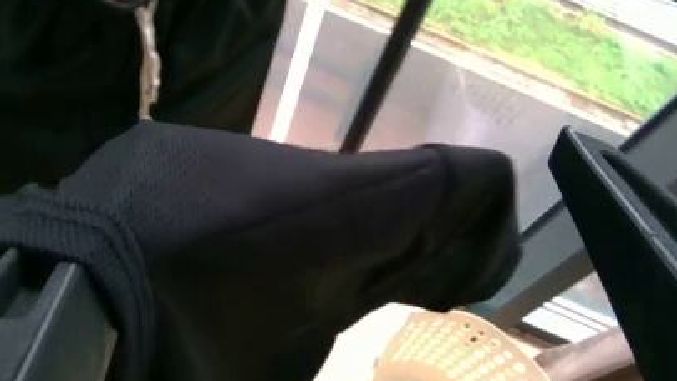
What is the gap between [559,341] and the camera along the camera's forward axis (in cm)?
156.0

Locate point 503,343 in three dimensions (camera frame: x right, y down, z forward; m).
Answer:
(0.363, 0.335, 1.200)

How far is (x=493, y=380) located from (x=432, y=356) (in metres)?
0.149

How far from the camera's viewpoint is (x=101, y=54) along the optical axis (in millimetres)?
484

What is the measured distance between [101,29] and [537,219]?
3.747 feet

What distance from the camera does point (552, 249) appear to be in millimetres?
1228

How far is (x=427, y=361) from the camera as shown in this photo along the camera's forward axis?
1.343 m

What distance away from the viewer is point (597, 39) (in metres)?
0.967

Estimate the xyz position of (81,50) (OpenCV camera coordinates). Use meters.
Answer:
(-0.229, -0.124, 0.462)

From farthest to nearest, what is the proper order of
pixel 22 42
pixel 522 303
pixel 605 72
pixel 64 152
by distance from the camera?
pixel 522 303 → pixel 605 72 → pixel 64 152 → pixel 22 42

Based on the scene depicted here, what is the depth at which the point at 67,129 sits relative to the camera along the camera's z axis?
54.9 centimetres

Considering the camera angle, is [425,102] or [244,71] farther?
[425,102]

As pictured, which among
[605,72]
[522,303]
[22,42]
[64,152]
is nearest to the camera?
[22,42]

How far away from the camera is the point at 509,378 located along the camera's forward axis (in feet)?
4.025

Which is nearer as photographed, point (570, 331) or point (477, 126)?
point (477, 126)

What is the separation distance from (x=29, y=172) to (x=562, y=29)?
888 mm

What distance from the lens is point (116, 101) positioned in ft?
1.835

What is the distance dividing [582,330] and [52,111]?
5.058 feet

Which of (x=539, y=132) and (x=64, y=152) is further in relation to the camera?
(x=539, y=132)

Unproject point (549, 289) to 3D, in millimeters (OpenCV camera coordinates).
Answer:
(474, 223, 1231)

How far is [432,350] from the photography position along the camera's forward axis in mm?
1303

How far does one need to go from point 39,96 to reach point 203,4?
18.0 cm

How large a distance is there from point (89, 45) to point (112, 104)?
10.5 cm
